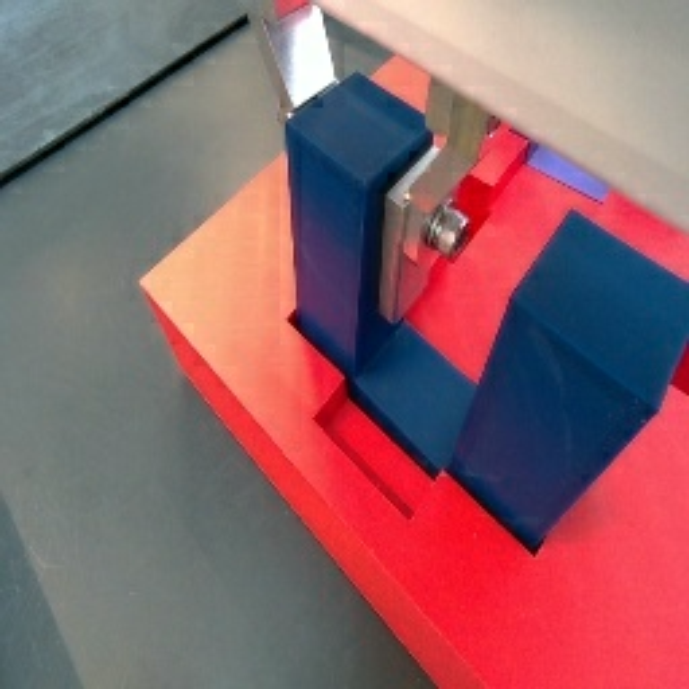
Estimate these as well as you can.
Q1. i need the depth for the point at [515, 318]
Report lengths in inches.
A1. 3.8 inches

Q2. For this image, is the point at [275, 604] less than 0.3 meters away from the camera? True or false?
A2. true

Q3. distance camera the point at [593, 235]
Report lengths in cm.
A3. 10.2 centimeters

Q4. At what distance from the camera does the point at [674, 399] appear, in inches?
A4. 5.3 inches

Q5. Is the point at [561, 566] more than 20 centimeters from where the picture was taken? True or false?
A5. false

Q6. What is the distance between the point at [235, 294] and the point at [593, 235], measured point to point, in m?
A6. 0.126 meters

